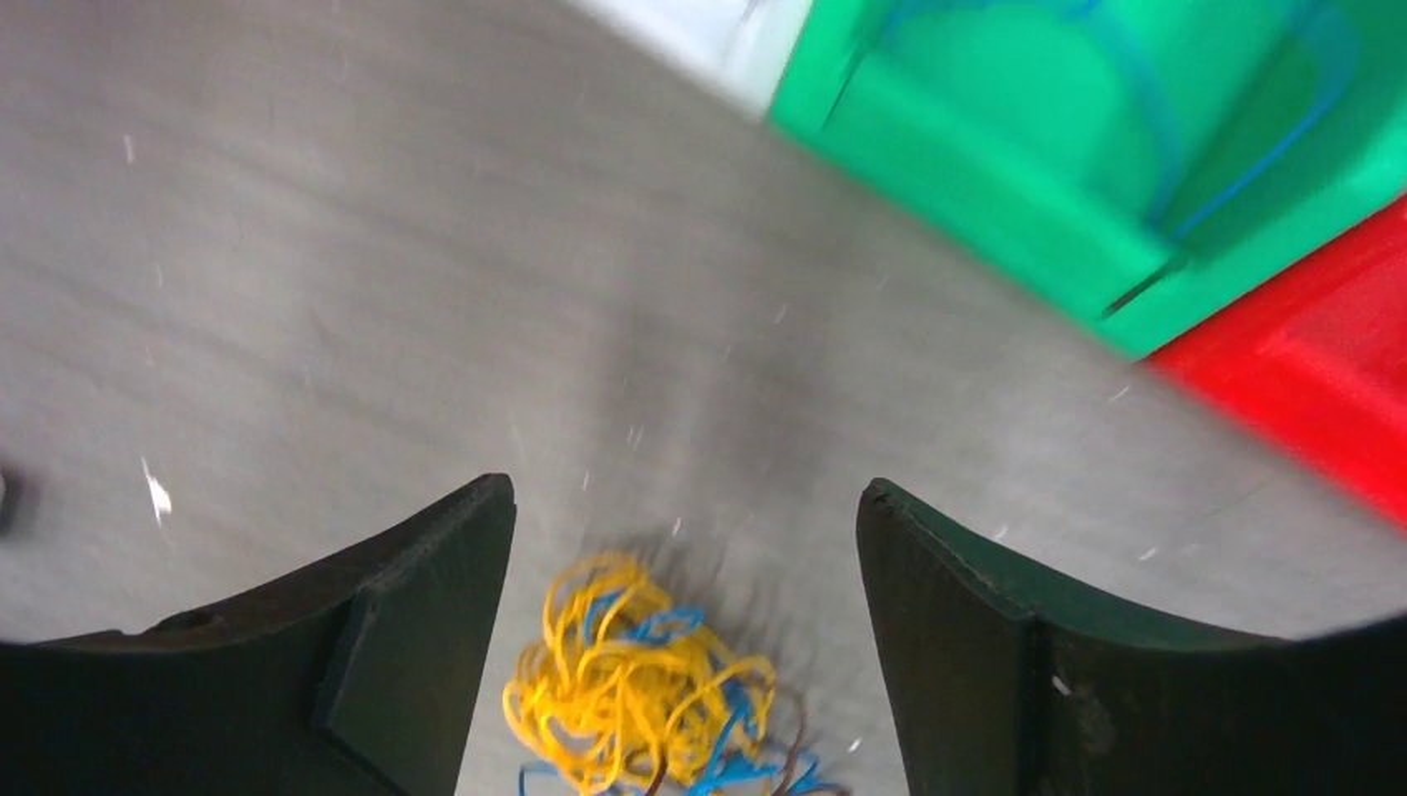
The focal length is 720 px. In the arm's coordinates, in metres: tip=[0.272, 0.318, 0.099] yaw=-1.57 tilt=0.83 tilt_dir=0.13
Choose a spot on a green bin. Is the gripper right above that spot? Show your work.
Green bin: pixel (1145, 145)
Where the gripper would land: (724, 448)
Error right in the image ≈ 0.125 m
Error up in the image ≈ 0.091 m
Image right, in the arm's axes = (cos(yaw), sin(yaw)) = (cos(-1.57), sin(-1.57)) = (0.001, -1.000)
Image up, in the arm's axes = (-sin(yaw), cos(yaw)) = (1.000, 0.001)
Move = error right · image right + error up · image up = 0.125 · (0.001, -1.000) + 0.091 · (1.000, 0.001) = (0.091, -0.125) m
Goal = tip + move = (0.272, 0.318) + (0.091, -0.125) = (0.363, 0.193) m
Length of the move = √(0.091² + (-0.125)²) = 0.155 m
Lined up (within 0.02 m)? 0.155 ≥ 0.02, so no
